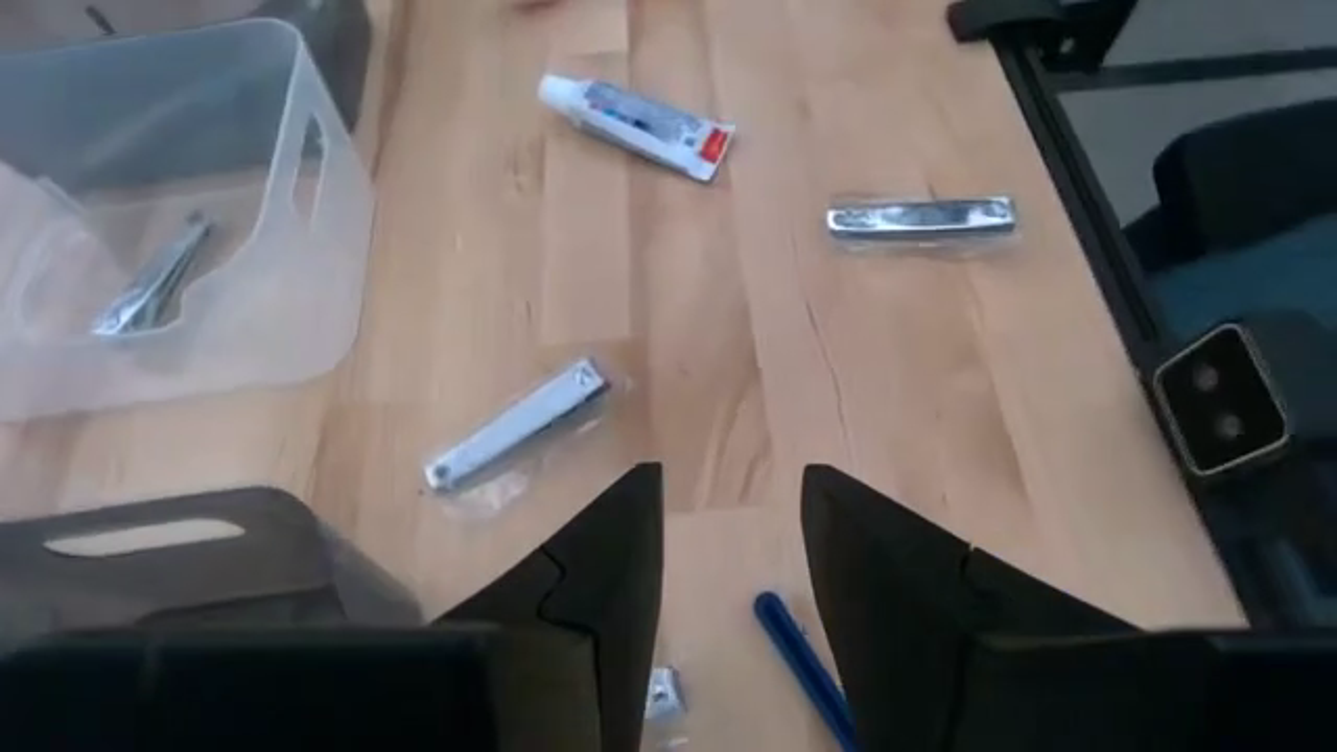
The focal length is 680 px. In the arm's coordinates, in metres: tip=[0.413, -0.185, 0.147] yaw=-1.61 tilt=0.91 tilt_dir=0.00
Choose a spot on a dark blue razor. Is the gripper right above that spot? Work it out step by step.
Dark blue razor: at (805, 667)
Spot straight below the gripper: (729, 663)
Gap right in the picture: about 0.025 m
Gap up in the picture: about -0.003 m
Picture right, in the arm's axes = (cos(yaw), sin(yaw)) = (cos(-1.61), sin(-1.61)) = (-0.039, -0.999)
Picture up, in the arm's axes = (-sin(yaw), cos(yaw)) = (0.999, -0.039)
Move = gap right * picture right + gap up * picture up = 0.025 * (-0.039, -0.999) + (-0.003) * (0.999, -0.039) = (-0.004, -0.025) m
Target = tip + move = (0.413, -0.185) + (-0.004, -0.025) = (0.409, -0.210) m
Distance to move = sqrt((-0.004)^2 + (-0.025)^2) = 0.025 m
Lined up (within 0.02 m)? 0.025 >= 0.02, so no
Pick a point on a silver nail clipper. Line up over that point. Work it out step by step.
Silver nail clipper: at (517, 425)
Spot straight below the gripper: (729, 663)
Gap right in the picture: about -0.081 m
Gap up in the picture: about 0.088 m
Picture right, in the arm's axes = (cos(yaw), sin(yaw)) = (cos(-1.61), sin(-1.61)) = (-0.039, -0.999)
Picture up, in the arm's axes = (-sin(yaw), cos(yaw)) = (0.999, -0.039)
Move = gap right * picture right + gap up * picture up = -0.081 * (-0.039, -0.999) + 0.088 * (0.999, -0.039) = (0.091, 0.077) m
Target = tip + move = (0.413, -0.185) + (0.091, 0.077) = (0.504, -0.108) m
Distance to move = sqrt(0.091^2 + 0.077^2) = 0.119 m
Lined up already (within 0.02 m)? 0.119 >= 0.02, so no
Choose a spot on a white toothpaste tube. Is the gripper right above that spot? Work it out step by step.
White toothpaste tube: at (638, 122)
Spot straight below the gripper: (729, 663)
Gap right in the picture: about -0.035 m
Gap up in the picture: about 0.249 m
Picture right, in the arm's axes = (cos(yaw), sin(yaw)) = (cos(-1.61), sin(-1.61)) = (-0.039, -0.999)
Picture up, in the arm's axes = (-sin(yaw), cos(yaw)) = (0.999, -0.039)
Move = gap right * picture right + gap up * picture up = -0.035 * (-0.039, -0.999) + 0.249 * (0.999, -0.039) = (0.250, 0.025) m
Target = tip + move = (0.413, -0.185) + (0.250, 0.025) = (0.663, -0.160) m
Distance to move = sqrt(0.250^2 + 0.025^2) = 0.251 m
Lined up (within 0.02 m)? 0.251 >= 0.02, so no
